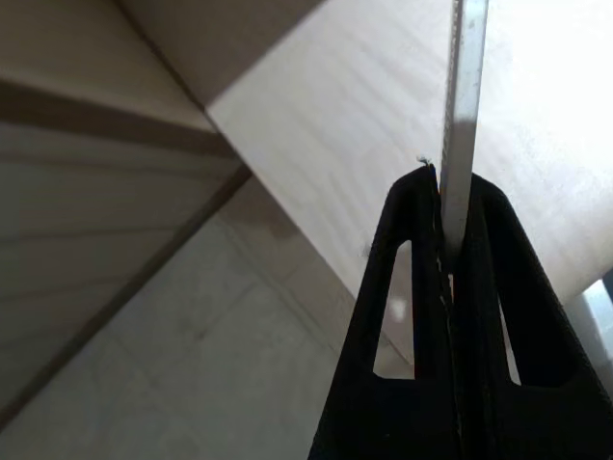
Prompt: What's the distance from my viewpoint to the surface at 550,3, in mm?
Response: 304 mm.

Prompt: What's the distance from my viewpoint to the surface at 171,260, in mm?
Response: 1349 mm.

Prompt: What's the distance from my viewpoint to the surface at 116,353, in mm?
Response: 1406 mm.

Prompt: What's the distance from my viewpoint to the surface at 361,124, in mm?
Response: 335 mm.

